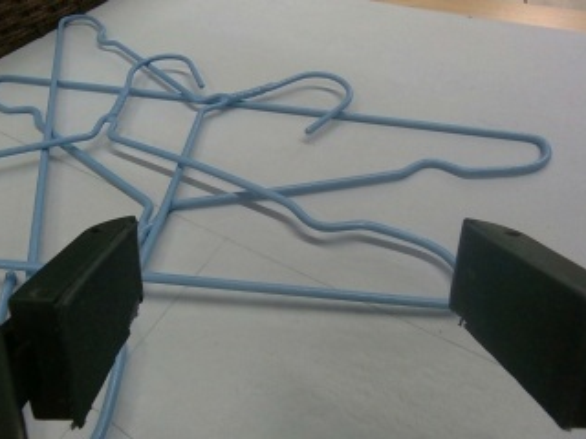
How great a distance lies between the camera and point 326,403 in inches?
5.78

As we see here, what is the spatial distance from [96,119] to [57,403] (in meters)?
0.245

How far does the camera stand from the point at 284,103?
27.3cm

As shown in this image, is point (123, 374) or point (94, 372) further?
point (123, 374)

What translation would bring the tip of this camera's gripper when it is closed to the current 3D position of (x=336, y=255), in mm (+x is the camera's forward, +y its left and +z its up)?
(77, -21, -8)

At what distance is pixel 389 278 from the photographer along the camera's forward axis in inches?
7.15

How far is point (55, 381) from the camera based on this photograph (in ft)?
0.205

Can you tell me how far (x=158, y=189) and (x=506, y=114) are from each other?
0.219 meters

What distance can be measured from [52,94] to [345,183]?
0.226 metres

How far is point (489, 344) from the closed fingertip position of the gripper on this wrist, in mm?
53

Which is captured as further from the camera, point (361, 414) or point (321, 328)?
point (321, 328)

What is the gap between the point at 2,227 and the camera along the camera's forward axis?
0.661 ft

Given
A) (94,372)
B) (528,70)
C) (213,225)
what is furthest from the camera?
(528,70)

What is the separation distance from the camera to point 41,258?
189mm

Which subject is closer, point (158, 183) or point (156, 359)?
point (156, 359)

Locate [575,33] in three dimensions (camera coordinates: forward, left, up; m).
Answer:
(0.327, -0.218, 0.144)

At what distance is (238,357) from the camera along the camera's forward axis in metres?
0.158

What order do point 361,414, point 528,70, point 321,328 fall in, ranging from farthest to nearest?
point 528,70, point 321,328, point 361,414

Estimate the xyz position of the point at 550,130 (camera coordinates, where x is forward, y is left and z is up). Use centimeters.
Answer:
(24.9, -15.2, 5.3)

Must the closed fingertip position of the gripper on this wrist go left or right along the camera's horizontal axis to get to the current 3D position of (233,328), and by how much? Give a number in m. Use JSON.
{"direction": "left", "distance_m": 0.024}

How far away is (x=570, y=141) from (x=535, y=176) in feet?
0.135

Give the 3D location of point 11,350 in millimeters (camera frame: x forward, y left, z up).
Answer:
(60, 45, -21)

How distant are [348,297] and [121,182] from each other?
0.467ft

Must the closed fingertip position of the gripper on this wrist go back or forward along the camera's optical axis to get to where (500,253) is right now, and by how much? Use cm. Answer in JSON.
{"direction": "back", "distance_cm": 2.7}

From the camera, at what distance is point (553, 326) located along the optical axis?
74 millimetres

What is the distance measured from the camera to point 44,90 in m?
0.290

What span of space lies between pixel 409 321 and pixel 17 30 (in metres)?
0.392
